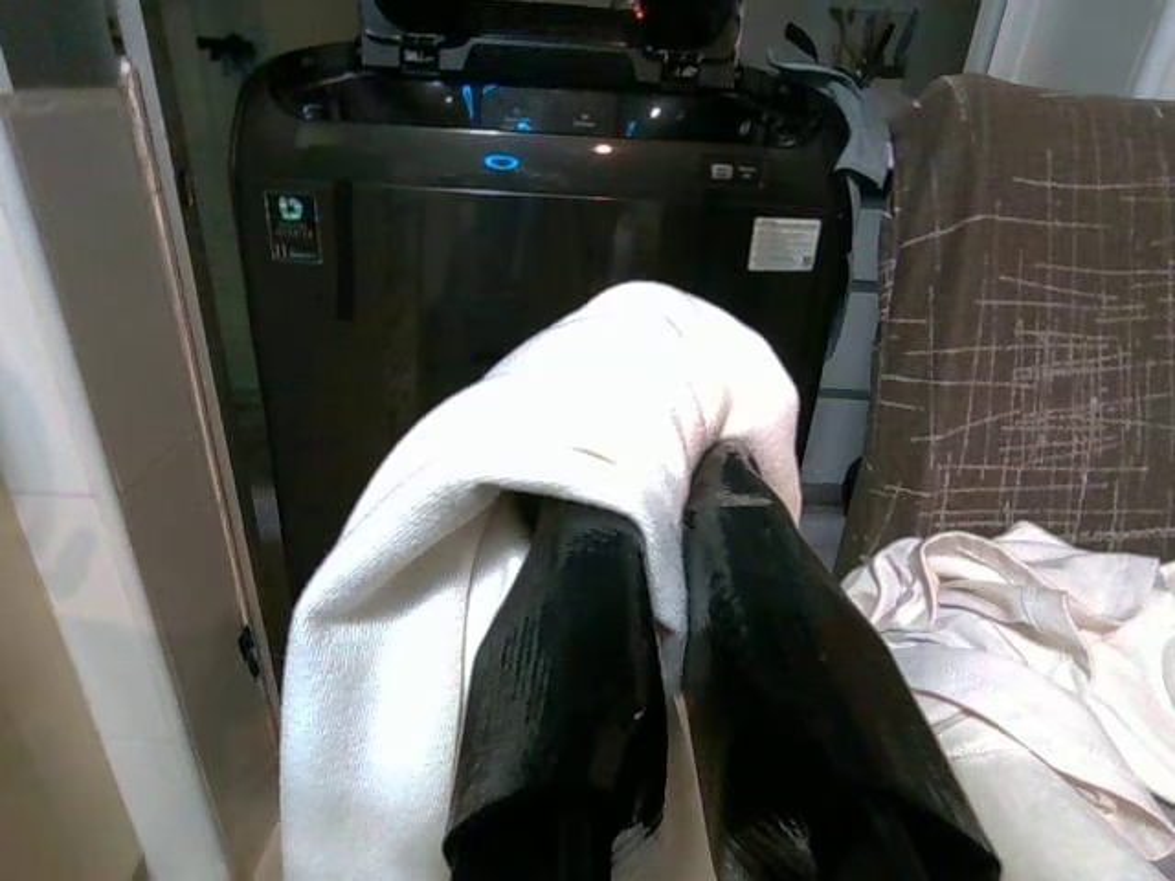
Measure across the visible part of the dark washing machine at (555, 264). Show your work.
Real span ≈ 55.0 cm
Edges: (251, 308), (849, 223)
Apparent span = √((849 - 251)² + (308 - 223)²) = 604 px
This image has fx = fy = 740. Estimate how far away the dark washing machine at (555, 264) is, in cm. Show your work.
Depth = focal length × real span / apparent span = 740 × 55.0 / 604 = 67.4 cm
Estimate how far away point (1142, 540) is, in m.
0.434
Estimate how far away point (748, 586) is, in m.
0.065
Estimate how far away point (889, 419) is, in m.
0.421
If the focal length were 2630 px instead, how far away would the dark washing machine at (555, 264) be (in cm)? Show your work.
Depth = focal length × real span / apparent span = 2630 × 55.0 / 604 = 239.5 cm
